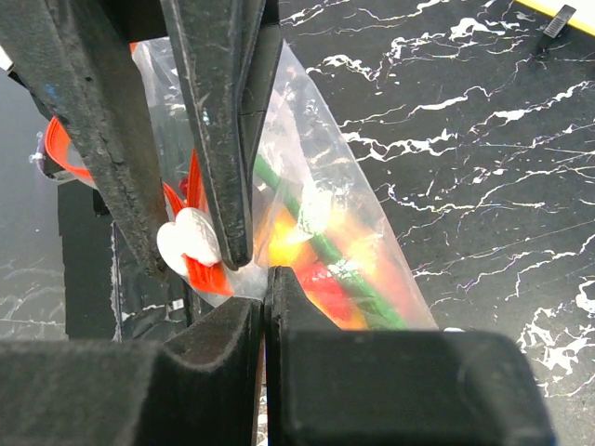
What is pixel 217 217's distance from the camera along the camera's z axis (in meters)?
0.095

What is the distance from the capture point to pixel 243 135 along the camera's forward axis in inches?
4.64

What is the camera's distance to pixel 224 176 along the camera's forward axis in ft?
0.298

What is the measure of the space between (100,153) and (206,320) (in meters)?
0.043

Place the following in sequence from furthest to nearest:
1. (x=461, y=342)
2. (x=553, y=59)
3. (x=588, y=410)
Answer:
(x=553, y=59) > (x=588, y=410) > (x=461, y=342)

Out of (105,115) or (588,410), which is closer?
(105,115)

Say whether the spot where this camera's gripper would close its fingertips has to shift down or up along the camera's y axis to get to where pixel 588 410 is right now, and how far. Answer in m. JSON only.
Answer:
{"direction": "down", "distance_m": 0.120}

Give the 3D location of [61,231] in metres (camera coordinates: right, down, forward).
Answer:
(-0.248, 0.009, 0.417)

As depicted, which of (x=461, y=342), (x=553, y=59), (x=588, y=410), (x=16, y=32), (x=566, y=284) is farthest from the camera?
(x=553, y=59)

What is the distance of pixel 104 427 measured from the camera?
2.9cm

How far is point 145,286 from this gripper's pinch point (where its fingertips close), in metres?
0.272

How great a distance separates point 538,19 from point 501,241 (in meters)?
0.270

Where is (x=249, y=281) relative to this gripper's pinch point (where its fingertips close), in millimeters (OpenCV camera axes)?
(-3, -2, -32)

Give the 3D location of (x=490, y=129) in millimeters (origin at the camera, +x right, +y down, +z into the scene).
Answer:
(190, -92, 400)

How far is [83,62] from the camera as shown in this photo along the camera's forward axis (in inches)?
2.96

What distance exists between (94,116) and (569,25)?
1.716 feet

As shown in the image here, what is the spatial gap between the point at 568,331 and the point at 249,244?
0.324 metres

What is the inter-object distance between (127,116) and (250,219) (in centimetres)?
3.7

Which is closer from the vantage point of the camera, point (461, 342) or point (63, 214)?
point (461, 342)

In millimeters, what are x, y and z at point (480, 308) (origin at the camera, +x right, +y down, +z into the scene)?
(151, 71, 335)

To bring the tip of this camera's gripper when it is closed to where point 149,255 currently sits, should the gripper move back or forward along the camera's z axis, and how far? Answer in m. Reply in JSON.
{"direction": "back", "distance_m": 0.051}

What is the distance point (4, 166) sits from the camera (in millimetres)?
464

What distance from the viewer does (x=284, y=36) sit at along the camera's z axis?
48.4cm

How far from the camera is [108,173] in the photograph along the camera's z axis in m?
0.085

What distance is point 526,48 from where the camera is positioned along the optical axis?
43.2 centimetres

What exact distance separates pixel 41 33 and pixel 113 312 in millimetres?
347

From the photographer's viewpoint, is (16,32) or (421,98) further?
(421,98)
